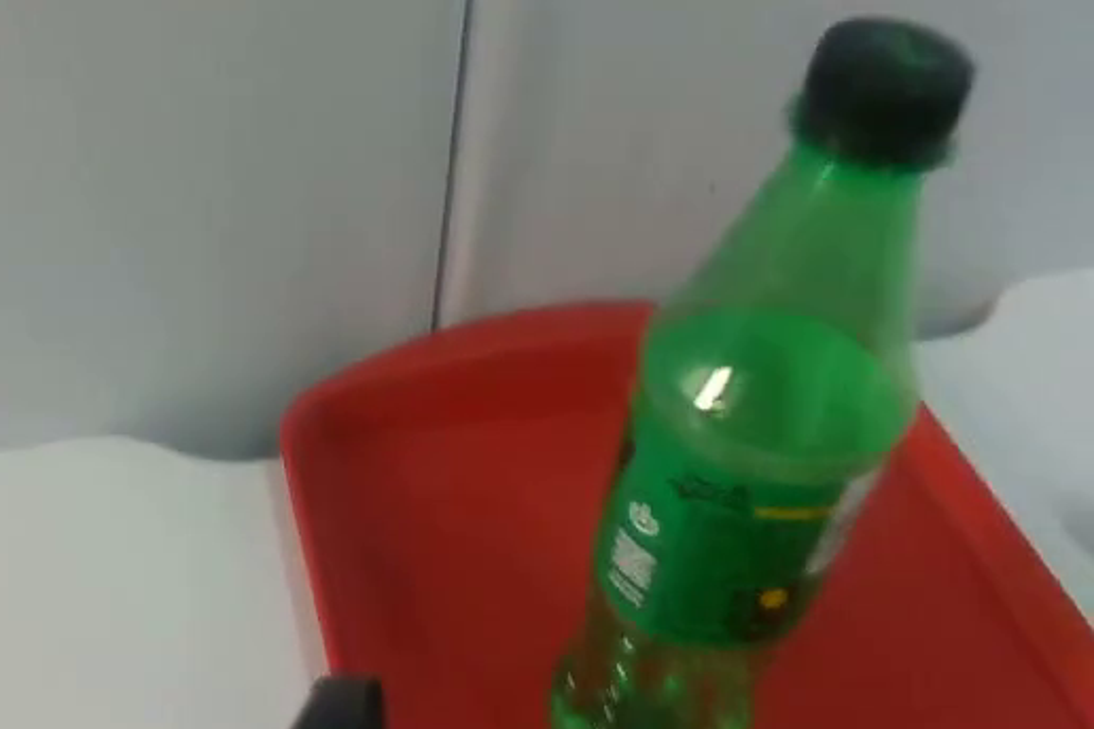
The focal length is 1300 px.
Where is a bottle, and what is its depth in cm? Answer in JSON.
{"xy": [777, 399], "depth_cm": 27.2}
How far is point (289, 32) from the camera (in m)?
0.390
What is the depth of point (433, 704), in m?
0.409
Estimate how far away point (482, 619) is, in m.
0.435
